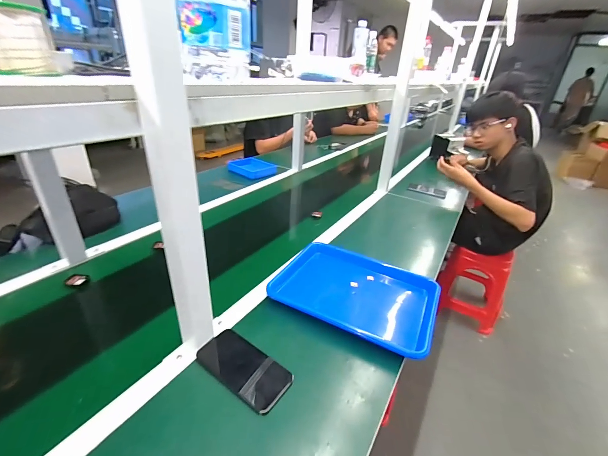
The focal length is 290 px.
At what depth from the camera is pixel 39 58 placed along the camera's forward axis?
34.9cm

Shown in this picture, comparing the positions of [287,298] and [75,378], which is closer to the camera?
[75,378]

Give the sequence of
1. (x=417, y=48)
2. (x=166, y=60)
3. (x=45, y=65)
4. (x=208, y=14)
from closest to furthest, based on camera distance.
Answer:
(x=166, y=60) < (x=45, y=65) < (x=208, y=14) < (x=417, y=48)

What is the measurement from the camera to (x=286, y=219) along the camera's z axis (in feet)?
4.80

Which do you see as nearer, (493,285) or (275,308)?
(275,308)

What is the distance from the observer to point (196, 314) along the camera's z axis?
46.8 centimetres

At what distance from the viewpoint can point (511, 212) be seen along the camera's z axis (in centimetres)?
107.6

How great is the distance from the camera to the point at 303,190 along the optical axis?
1.96m

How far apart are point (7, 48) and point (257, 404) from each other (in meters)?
0.55

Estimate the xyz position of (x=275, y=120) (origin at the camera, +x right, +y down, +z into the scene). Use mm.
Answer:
(-172, -646, 1777)

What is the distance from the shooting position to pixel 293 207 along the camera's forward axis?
1.46m

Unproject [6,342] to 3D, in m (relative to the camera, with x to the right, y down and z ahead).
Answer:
(-0.746, 0.287, 0.740)

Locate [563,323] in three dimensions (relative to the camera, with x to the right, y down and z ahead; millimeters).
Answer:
(1301, 478, 1476)

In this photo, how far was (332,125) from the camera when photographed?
6.868 feet

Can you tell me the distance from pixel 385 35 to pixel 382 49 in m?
0.11

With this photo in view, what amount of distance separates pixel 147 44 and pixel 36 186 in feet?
1.65

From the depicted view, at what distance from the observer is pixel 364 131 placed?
2164mm

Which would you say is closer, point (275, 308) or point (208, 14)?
point (208, 14)

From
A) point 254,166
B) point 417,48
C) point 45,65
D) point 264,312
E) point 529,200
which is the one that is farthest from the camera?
point 417,48

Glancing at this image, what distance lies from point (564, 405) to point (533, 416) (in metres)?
0.10

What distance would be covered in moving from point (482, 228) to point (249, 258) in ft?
3.61

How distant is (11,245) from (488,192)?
1.48 m

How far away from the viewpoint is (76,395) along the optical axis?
1.412ft
